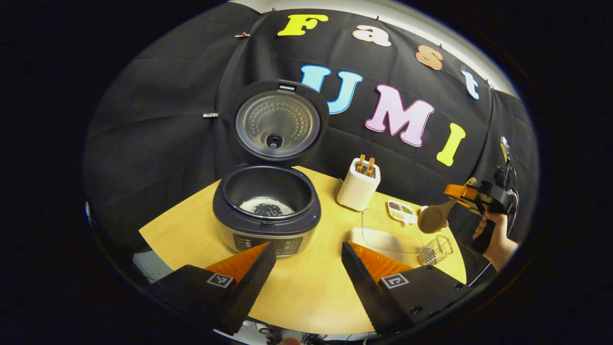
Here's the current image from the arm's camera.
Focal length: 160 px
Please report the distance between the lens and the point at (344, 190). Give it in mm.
564 mm.
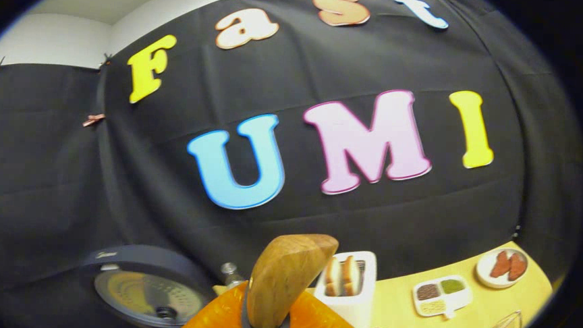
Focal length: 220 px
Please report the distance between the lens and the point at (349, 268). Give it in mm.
375 mm.
